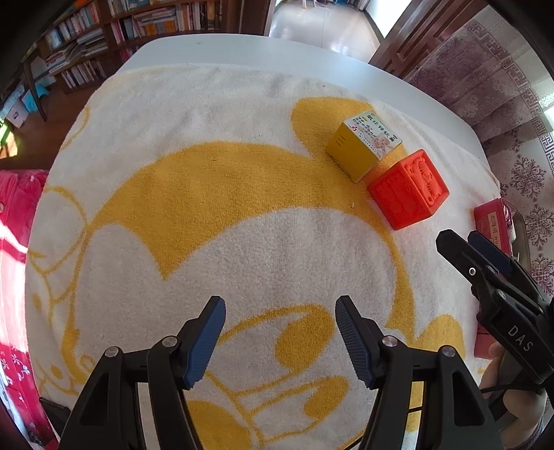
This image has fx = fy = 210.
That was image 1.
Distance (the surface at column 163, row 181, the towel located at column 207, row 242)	0.07 m
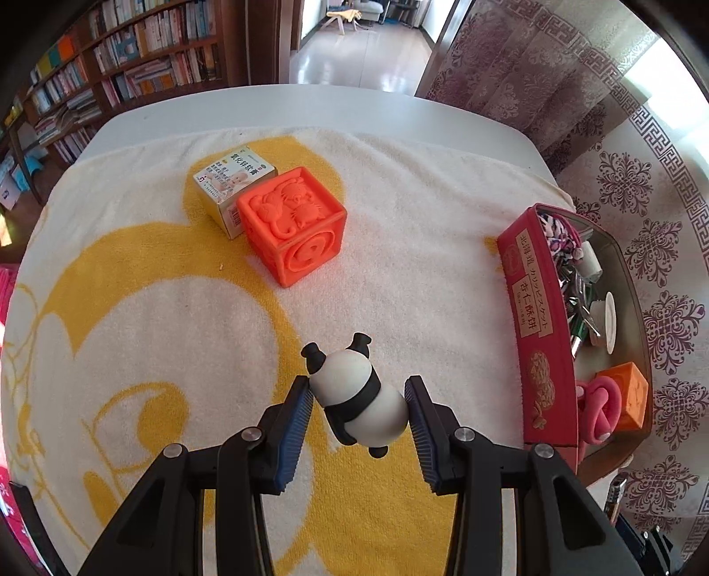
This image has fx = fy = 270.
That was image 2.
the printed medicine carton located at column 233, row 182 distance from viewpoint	0.16 m
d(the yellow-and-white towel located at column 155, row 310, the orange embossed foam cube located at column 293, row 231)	0.13 m
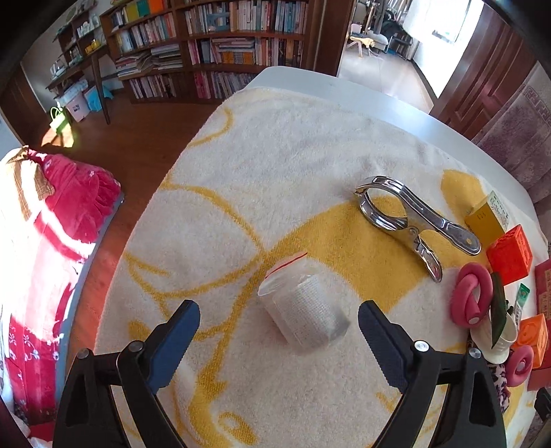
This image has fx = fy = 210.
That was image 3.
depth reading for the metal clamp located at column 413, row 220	0.14 m
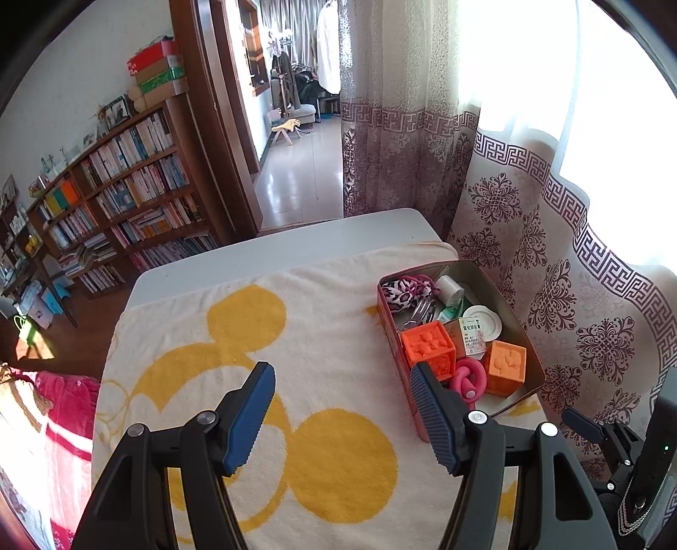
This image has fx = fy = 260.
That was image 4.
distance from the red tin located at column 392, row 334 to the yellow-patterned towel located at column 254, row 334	0.22 m
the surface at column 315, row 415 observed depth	0.32 m
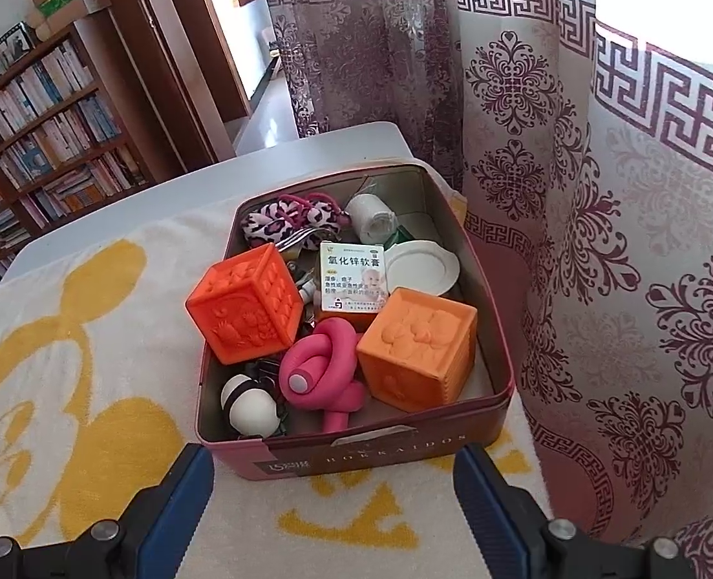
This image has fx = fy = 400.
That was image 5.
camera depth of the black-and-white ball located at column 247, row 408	0.22 m
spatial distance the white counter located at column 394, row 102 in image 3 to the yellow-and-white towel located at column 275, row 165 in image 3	0.30 m
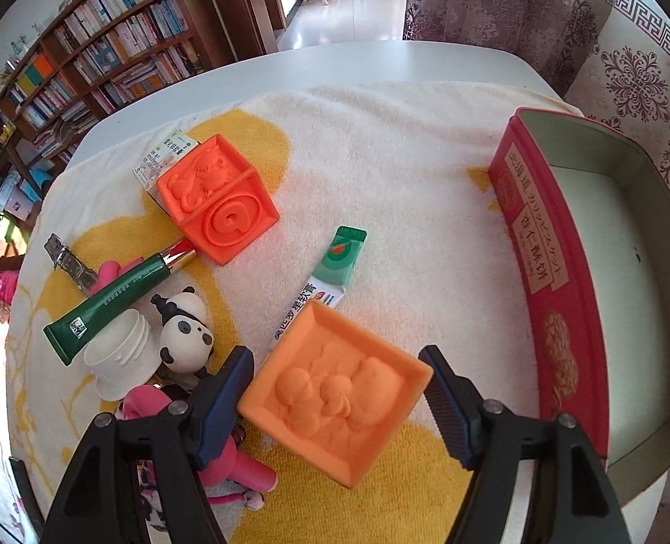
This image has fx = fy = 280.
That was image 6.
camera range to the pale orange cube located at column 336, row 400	0.09 m
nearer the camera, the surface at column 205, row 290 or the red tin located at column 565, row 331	the red tin located at column 565, row 331
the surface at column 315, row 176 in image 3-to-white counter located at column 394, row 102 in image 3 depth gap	0.10 m
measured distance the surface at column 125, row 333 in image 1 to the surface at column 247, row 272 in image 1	0.12 m
